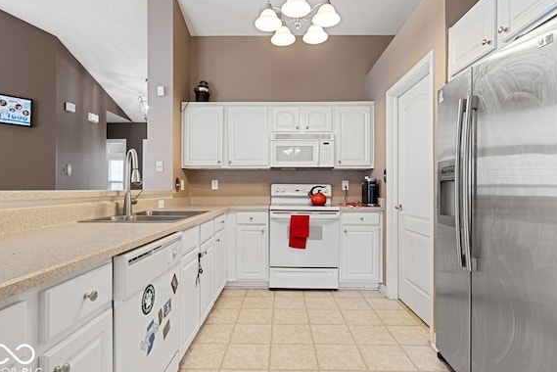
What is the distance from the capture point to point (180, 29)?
12.0 ft

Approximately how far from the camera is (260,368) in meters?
1.97

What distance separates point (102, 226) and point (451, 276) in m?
1.86

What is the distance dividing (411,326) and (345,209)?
1266mm

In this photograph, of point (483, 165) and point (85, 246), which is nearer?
point (85, 246)

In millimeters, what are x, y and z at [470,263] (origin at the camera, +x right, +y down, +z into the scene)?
(916, 371, 1584)

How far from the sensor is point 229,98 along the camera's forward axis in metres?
4.12

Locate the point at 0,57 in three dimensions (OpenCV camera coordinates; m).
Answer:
(-3.33, -1.54, 3.94)

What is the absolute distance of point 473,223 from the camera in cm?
157

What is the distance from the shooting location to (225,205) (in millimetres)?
3993

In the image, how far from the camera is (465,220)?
1.59m

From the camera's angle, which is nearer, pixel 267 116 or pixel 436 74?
pixel 436 74

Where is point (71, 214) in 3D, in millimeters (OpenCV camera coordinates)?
(-1120, 156, 1797)

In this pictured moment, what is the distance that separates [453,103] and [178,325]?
194 cm

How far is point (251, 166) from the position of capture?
3.84 m

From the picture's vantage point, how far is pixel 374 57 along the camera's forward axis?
13.5 feet

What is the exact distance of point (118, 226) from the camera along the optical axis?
168cm

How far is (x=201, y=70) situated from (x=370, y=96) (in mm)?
2106

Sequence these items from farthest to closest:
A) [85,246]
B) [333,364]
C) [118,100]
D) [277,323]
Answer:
[118,100], [277,323], [333,364], [85,246]

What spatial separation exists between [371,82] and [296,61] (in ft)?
3.22

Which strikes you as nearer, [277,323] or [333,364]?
[333,364]

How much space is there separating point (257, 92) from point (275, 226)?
1.75 m

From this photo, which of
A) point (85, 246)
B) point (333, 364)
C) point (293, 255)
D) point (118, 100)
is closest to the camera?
point (85, 246)
